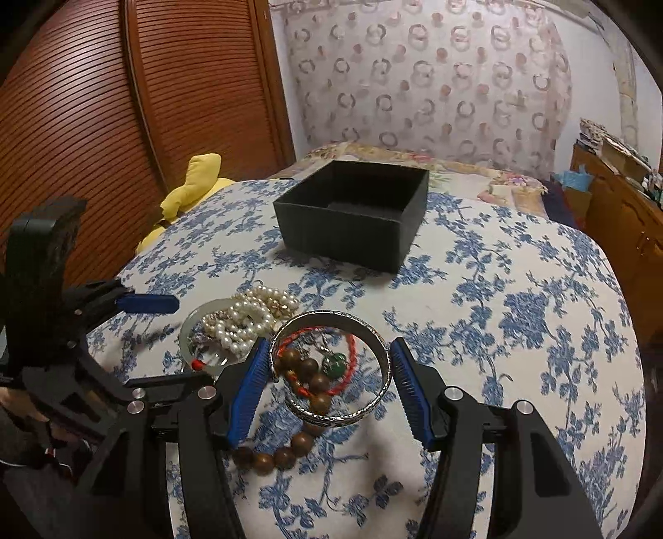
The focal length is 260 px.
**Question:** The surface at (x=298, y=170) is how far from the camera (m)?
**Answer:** Its depth is about 1.176 m.

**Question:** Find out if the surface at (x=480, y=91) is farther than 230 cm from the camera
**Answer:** No.

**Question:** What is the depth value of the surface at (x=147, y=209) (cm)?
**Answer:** The depth is 73.5 cm.

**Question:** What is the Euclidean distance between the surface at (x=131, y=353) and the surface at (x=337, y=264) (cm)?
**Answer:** About 23.7 cm.

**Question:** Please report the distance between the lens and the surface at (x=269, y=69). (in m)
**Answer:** 0.991 m from the camera.

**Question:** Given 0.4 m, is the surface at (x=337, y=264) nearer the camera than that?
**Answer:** Yes.

